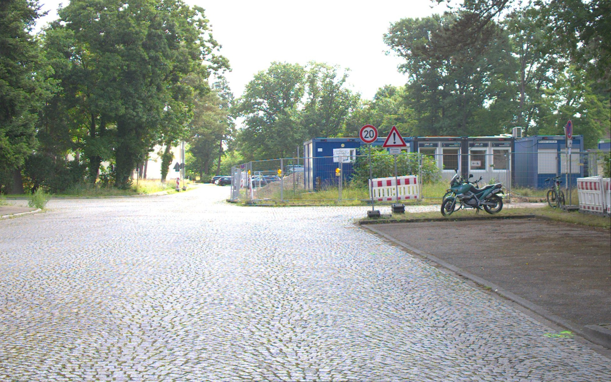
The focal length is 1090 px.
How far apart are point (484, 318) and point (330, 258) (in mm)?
8351

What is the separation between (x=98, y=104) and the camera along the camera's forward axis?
260ft

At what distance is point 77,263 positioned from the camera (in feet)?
58.4

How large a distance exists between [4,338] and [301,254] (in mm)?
11563

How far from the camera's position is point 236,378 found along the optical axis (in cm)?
810

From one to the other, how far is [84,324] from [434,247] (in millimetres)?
13338

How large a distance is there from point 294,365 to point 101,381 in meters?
1.68

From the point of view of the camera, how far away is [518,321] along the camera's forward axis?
11968mm

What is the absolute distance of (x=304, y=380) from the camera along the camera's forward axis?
8178 millimetres

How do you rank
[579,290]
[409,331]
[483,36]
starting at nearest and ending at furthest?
[409,331] < [579,290] < [483,36]

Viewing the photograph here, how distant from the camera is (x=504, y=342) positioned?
10.5m

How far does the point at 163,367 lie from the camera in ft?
27.7

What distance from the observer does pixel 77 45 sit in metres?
75.6

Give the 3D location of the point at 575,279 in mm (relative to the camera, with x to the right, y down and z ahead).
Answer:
(3972, 1346, 15904)

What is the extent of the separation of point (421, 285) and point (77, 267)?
5.52m

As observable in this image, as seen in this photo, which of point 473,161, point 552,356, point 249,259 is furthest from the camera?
point 473,161

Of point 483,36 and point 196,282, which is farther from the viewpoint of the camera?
point 483,36

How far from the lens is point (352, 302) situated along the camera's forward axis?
13.4m

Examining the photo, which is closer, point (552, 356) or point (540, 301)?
point (552, 356)

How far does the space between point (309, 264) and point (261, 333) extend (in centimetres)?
803

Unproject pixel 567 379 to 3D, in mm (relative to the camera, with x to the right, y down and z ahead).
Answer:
(2065, 1494, 8515)

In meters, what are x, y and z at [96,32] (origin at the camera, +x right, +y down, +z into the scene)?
(-14.98, -11.15, 79.11)

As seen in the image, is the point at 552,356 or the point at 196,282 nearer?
the point at 552,356
